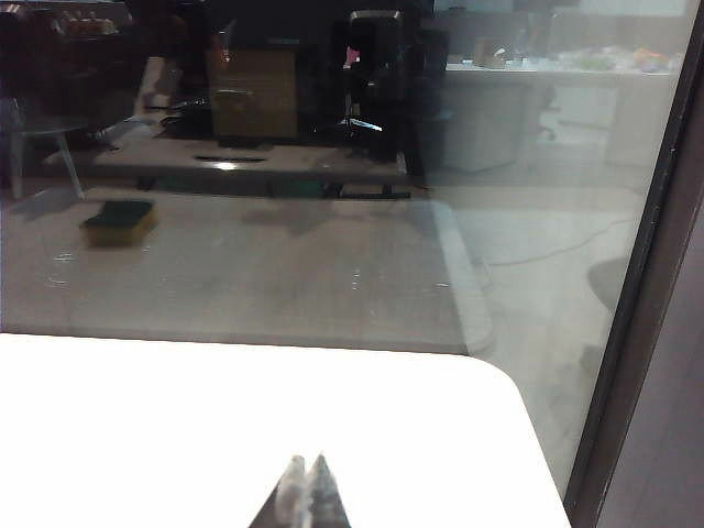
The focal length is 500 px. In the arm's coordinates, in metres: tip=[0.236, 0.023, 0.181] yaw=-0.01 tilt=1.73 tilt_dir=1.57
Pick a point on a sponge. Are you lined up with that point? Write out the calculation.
Sponge: at (123, 222)
Where the gripper would land, going straight down: below the image
Offset right in the image ≈ -0.207 m
Offset up in the image ≈ 0.349 m
Image right, in the arm's axes = (cos(yaw), sin(yaw)) = (cos(-0.01), sin(-0.01)) = (1.000, -0.010)
Image up, in the arm's axes = (-sin(yaw), cos(yaw)) = (0.010, 1.000)
Move = offset right × image right + offset up × image up = -0.207 × (1.000, -0.010) + 0.349 × (0.010, 1.000) = (-0.204, 0.351) m
Target = tip + move = (0.236, 0.023) + (-0.204, 0.351) = (0.032, 0.374) m
Length of the move = √((-0.204)² + 0.351²) = 0.406 m
Lined up (within 0.02 m)? 0.406 ≥ 0.02, so no
